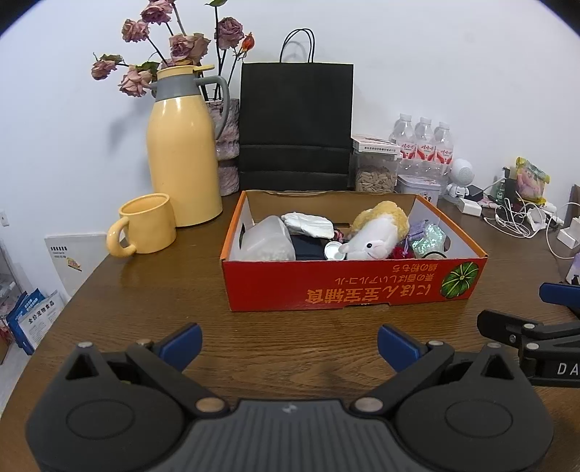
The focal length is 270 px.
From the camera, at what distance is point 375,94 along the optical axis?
0.59m

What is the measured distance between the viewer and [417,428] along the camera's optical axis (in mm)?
47

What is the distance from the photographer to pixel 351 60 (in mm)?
543

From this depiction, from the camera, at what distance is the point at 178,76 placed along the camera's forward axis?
369 millimetres

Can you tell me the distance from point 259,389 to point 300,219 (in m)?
0.24

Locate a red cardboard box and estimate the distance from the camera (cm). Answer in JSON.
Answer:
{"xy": [355, 287], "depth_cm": 29.0}

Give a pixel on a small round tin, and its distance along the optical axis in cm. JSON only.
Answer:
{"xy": [334, 251], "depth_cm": 34.5}

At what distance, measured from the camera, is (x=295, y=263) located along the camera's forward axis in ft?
0.88

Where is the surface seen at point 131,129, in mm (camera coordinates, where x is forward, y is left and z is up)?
(634, 479, 399)

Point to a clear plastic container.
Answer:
[268,240]

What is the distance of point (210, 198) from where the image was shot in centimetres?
50.4

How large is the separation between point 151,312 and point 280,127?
1.540 feet

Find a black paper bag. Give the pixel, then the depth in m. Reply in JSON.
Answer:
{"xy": [295, 127], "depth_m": 0.553}

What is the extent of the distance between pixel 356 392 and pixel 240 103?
2.018 ft

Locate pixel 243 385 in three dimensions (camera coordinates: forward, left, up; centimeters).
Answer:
(22.6, 4.3, -11.3)

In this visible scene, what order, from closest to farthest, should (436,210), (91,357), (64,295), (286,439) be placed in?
(286,439), (91,357), (436,210), (64,295)

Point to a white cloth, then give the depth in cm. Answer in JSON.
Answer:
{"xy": [308, 223], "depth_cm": 38.1}

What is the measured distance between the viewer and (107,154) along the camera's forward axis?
670 millimetres

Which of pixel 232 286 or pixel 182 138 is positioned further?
pixel 182 138

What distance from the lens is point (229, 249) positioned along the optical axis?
0.953ft

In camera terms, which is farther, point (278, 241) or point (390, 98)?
point (390, 98)

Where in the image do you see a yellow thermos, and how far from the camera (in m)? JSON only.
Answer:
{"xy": [183, 153], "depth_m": 0.428}

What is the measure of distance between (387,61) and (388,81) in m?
0.06
